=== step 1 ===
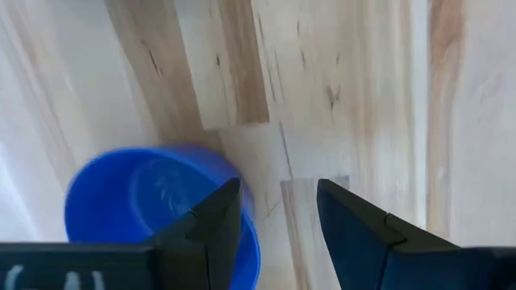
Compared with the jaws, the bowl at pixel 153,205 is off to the left.
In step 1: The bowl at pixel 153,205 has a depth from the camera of 0.19 m.
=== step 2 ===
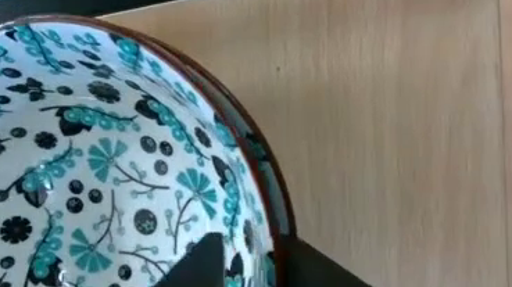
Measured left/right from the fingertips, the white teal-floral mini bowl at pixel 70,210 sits 0.06 m left.
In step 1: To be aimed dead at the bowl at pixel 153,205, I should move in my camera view down.
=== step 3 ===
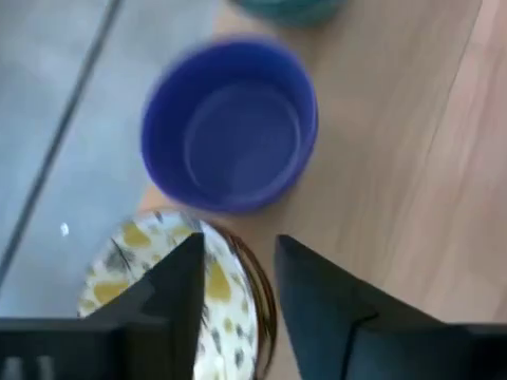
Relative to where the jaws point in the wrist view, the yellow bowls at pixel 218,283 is 0.06 m down.
